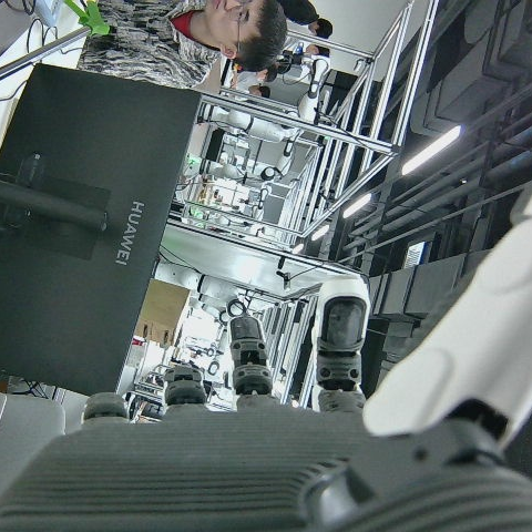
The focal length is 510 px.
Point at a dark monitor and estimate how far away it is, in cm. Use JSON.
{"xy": [49, 296], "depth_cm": 85.2}
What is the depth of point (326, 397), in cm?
20.0
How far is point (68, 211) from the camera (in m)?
0.802
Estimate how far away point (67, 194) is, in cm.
86.6
